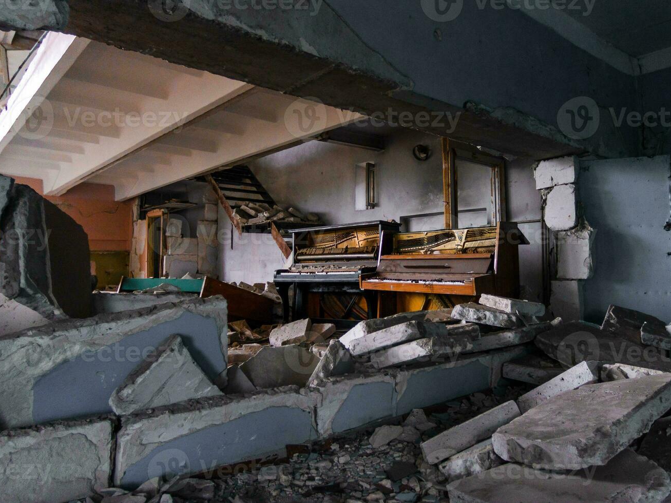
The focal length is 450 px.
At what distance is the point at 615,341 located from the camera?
11.6ft

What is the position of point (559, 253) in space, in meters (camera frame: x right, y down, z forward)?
(2.24, 0.02, 4.52)

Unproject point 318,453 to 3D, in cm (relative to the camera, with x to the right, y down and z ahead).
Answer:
(-9, 108, 238)

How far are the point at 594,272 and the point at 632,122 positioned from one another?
1869 millimetres

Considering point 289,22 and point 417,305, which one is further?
point 417,305

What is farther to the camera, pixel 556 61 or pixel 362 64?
pixel 556 61

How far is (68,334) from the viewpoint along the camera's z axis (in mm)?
1887

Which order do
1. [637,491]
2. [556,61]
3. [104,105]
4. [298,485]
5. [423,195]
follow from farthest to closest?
1. [423,195]
2. [104,105]
3. [556,61]
4. [298,485]
5. [637,491]

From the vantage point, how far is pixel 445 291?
4890 millimetres

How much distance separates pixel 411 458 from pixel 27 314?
198 cm

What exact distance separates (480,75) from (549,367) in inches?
86.7

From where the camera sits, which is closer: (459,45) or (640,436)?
(640,436)

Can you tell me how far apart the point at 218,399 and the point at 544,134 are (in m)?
3.22

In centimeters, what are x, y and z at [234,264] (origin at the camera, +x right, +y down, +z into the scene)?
(-239, 30, 1057)

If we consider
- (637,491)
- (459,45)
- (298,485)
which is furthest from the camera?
(459,45)

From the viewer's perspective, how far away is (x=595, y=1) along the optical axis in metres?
3.88

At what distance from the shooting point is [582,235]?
4370 mm

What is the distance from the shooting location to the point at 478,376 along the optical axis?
11.0 feet

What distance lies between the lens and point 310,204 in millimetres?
8875

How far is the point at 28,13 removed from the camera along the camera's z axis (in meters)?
1.57

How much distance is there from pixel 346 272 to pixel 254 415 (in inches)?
149

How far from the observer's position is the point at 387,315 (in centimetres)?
593

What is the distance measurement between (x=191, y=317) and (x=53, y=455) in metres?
0.78
